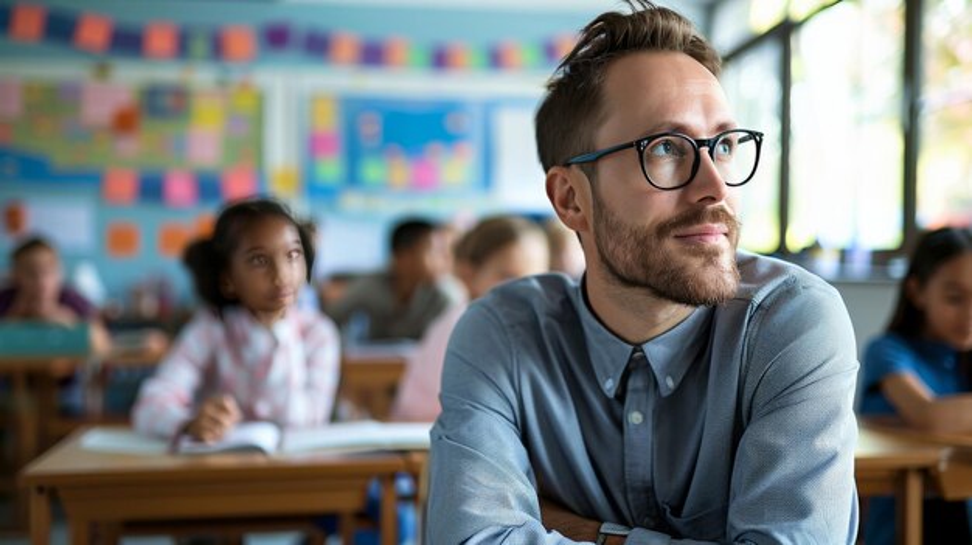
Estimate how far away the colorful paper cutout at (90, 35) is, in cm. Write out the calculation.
Endpoints: (93, 14), (93, 52)
Actual size ~ 23.4 cm
Size in the image = 52 - 14 = 38 px
Focal length ~ 970 px
Depth = focal length * actual size / size in the image = 970 * 23.4 / 38 = 597.3 cm
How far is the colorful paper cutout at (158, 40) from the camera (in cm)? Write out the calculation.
Endpoints: (142, 40), (179, 40)
Actual size ~ 22.7 cm
Size in the image = 179 - 142 = 37 px
Depth = focal length * actual size / size in the image = 970 * 22.7 / 37 = 595.1 cm
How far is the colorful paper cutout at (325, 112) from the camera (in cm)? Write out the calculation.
Endpoints: (324, 94), (324, 130)
Actual size ~ 22.6 cm
Size in the image = 130 - 94 = 36 px
Depth = focal length * actual size / size in the image = 970 * 22.6 / 36 = 608.9 cm
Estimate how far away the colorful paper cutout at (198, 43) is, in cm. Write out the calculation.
Endpoints: (198, 26), (198, 59)
Actual size ~ 20.8 cm
Size in the image = 59 - 26 = 33 px
Depth = focal length * actual size / size in the image = 970 * 20.8 / 33 = 611.4 cm
